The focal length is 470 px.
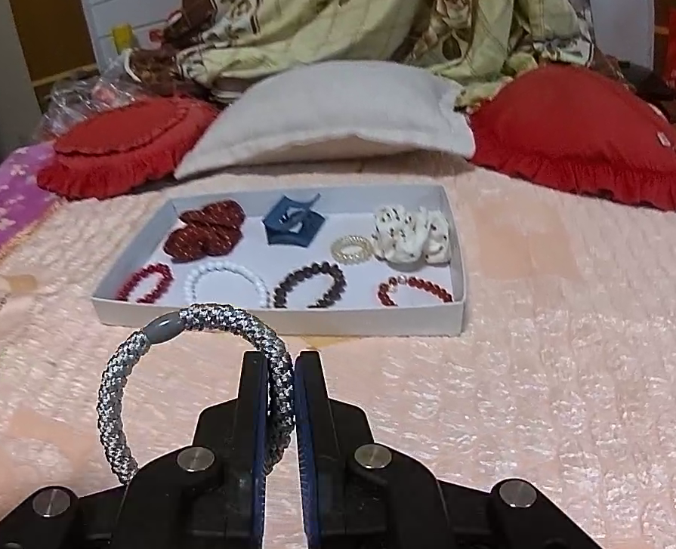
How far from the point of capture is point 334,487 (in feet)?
0.25

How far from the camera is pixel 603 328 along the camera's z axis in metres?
0.35

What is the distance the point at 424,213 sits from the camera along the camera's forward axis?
463 mm

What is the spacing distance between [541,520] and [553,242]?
436 mm

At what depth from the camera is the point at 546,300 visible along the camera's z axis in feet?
1.26

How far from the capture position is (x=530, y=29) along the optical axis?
0.99m

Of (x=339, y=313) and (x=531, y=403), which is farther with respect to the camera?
(x=339, y=313)

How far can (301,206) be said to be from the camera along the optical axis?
0.52 meters

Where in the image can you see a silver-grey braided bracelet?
[183,338]

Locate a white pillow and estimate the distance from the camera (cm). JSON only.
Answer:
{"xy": [326, 119], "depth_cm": 59.3}

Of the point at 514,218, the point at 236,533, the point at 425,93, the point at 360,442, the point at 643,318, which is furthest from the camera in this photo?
the point at 425,93

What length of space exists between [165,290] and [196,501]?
1.328ft

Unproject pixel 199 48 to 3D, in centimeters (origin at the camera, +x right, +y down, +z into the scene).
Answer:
(-33.6, -57.2, 104.0)

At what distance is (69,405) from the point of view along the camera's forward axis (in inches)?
12.94

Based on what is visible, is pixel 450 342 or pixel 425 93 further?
pixel 425 93

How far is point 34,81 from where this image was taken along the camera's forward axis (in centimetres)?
133.9

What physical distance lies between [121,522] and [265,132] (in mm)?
613

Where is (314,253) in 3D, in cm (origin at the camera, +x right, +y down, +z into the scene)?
(-2.4, -2.1, 47.4)

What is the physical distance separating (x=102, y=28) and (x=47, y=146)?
1.917ft

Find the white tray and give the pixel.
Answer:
(281, 319)
